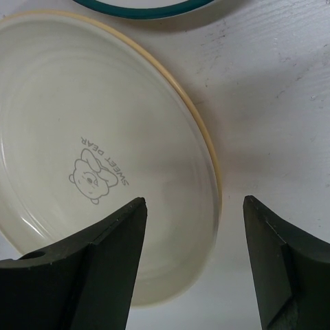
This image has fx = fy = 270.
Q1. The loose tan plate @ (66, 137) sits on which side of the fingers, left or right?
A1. left

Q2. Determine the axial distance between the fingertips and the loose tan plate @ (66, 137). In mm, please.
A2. roughly 58mm

